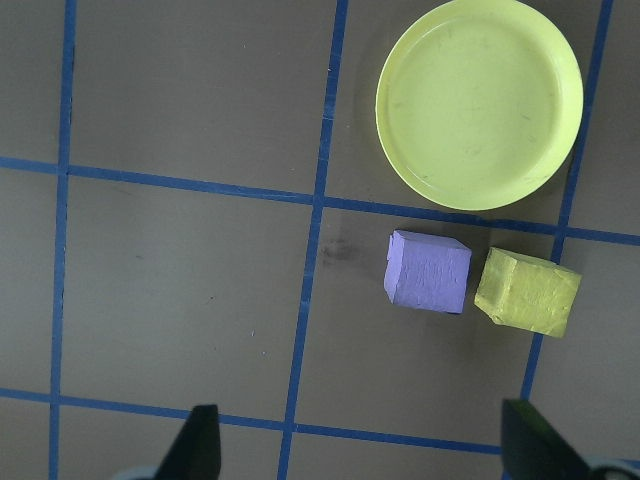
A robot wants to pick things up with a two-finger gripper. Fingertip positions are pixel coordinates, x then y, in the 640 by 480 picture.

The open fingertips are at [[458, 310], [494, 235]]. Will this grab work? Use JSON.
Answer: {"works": false, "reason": "slips"}

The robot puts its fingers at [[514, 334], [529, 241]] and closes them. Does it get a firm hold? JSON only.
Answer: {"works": true}

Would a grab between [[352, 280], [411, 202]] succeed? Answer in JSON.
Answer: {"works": false, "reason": "slips"}

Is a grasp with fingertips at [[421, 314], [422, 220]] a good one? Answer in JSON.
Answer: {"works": true}

